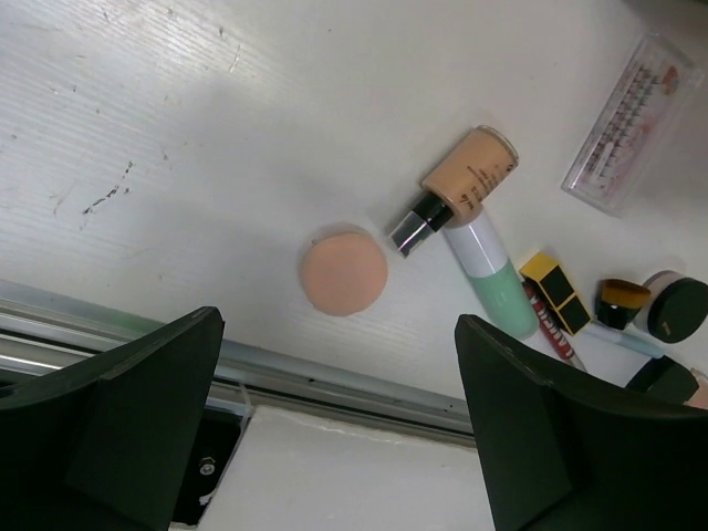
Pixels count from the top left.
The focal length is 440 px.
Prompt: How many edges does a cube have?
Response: Twelve edges

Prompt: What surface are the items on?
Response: A scuffed white surface

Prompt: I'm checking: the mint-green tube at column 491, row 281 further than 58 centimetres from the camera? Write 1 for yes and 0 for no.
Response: 0

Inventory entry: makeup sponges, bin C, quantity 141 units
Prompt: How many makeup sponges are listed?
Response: The entry lists 141 units of makeup sponges.

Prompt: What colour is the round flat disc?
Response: Peach

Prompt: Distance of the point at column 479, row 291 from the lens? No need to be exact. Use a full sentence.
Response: The camera depth at the point at column 479, row 291 is 32 centimetres.

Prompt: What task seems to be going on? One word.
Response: Grasping

